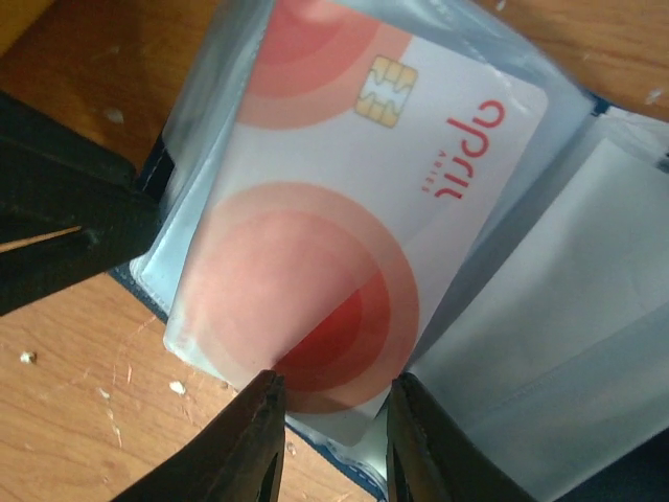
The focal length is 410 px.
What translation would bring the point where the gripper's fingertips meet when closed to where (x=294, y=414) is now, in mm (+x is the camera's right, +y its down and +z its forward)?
(-11, 6, 0)

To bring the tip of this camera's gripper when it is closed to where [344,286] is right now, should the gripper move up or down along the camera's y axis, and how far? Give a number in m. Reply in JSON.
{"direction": "up", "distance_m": 0.025}

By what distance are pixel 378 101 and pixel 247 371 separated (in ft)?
0.22

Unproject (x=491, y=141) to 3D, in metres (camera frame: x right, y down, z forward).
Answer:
(0.029, -0.020, 0.074)

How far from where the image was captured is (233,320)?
0.308 ft

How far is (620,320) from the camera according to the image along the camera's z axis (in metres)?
0.08

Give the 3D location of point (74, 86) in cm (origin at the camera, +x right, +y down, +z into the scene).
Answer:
(-7.7, -4.8, 11.9)

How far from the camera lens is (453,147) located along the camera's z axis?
76 millimetres

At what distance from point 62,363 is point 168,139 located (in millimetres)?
81

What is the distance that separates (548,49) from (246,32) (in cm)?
6.6

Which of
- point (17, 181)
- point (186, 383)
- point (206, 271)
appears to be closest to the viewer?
point (17, 181)

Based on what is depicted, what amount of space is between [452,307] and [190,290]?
0.06 metres

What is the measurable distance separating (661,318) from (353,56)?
78mm

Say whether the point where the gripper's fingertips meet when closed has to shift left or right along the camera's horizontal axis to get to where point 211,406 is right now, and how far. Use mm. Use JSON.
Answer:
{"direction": "left", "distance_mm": 36}

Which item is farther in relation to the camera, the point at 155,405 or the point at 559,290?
the point at 155,405

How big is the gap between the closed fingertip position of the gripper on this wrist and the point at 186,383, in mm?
49

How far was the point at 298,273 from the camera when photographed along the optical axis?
0.09 metres

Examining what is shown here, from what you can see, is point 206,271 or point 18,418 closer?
point 206,271

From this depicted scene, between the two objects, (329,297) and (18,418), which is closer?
(329,297)

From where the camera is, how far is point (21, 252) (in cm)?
8.5

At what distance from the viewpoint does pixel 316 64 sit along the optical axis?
3.10 inches

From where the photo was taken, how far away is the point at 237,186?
0.09 metres

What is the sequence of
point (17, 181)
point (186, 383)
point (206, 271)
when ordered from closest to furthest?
point (17, 181), point (206, 271), point (186, 383)

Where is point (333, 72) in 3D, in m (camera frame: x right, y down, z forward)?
(0.000, -0.034, 0.078)

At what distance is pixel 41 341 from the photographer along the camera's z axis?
130mm

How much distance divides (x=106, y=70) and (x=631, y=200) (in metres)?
0.14

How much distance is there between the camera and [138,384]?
4.76 inches
